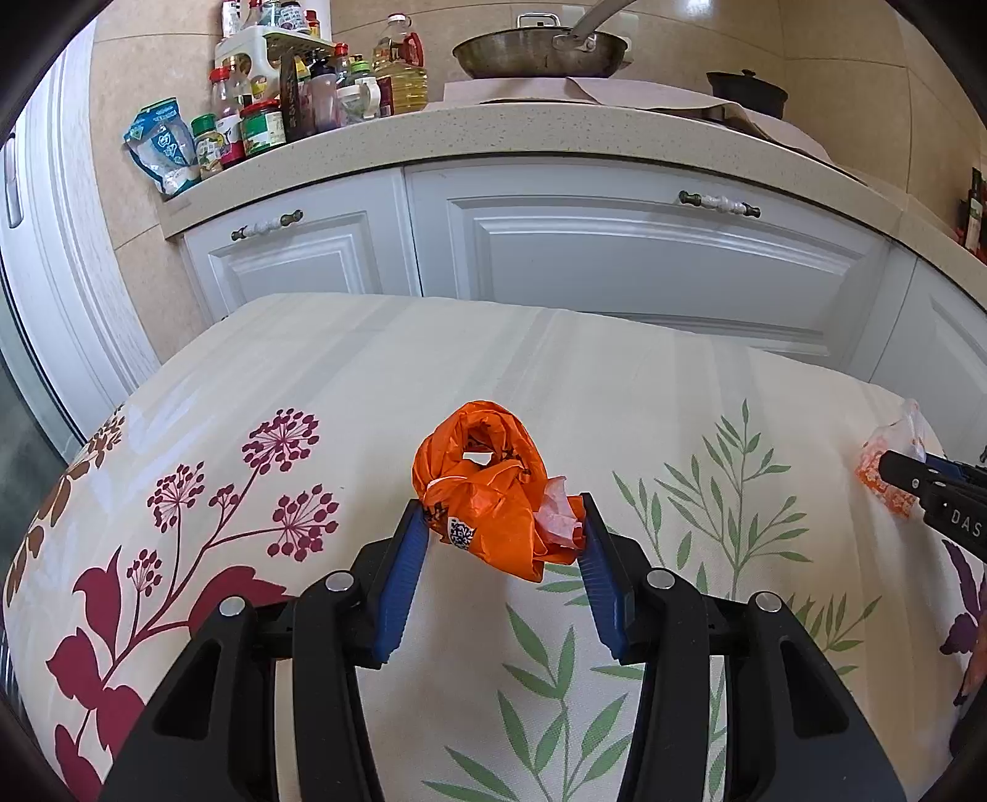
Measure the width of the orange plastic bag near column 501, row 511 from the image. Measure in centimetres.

5.0cm

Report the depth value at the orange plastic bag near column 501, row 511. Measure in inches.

3.9in

